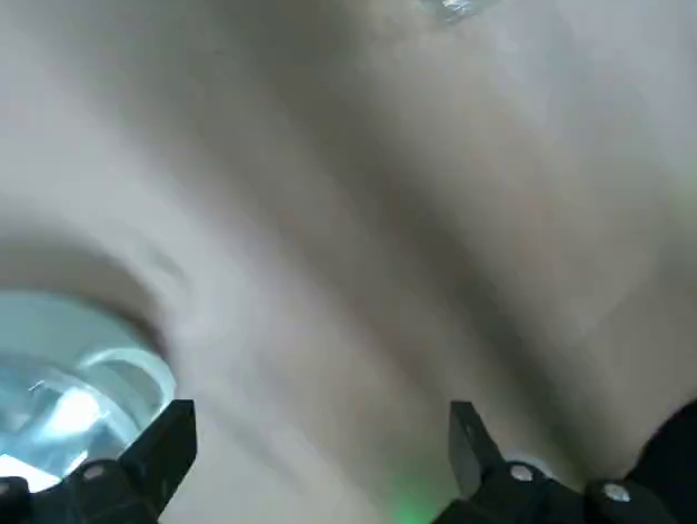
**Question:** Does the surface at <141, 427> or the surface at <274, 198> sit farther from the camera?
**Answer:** the surface at <274, 198>

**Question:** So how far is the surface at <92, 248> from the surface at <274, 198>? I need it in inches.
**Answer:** ~6.5 in

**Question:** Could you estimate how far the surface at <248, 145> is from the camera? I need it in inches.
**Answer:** ~15.6 in

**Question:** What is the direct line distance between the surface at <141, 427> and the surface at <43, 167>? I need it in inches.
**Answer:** ~8.8 in

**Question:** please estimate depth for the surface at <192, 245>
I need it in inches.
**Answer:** ~15.9 in

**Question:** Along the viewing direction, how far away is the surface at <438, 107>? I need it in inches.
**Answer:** ~17.4 in

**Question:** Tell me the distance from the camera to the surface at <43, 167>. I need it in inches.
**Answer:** ~13.7 in

